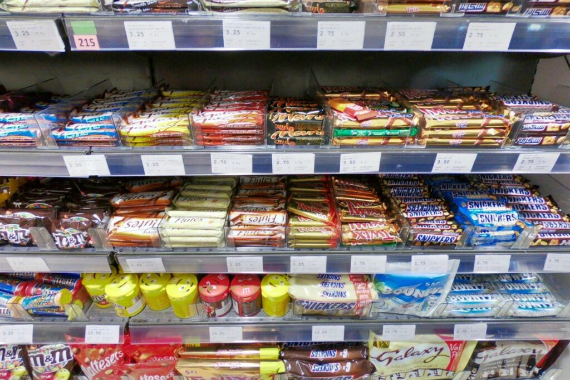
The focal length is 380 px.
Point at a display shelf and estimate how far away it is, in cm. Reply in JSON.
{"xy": [331, 258], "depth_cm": 66.1}
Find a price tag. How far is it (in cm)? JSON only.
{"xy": [36, 35], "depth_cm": 50.5}
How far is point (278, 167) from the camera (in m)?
0.591
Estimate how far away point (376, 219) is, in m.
0.684
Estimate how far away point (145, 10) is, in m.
0.523
